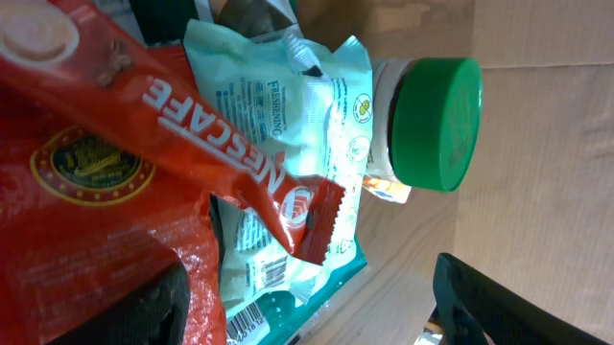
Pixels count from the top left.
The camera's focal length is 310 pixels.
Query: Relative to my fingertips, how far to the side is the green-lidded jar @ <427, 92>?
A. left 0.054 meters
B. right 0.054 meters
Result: B.
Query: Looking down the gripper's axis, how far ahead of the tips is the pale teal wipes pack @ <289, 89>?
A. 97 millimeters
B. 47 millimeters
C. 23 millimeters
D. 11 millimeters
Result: B.
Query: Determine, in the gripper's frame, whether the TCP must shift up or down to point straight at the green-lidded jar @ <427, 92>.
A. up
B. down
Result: A.
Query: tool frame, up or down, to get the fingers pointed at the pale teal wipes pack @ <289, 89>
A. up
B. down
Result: A.
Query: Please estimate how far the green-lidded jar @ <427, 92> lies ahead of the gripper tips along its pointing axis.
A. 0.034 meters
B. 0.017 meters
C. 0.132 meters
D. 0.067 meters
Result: D.
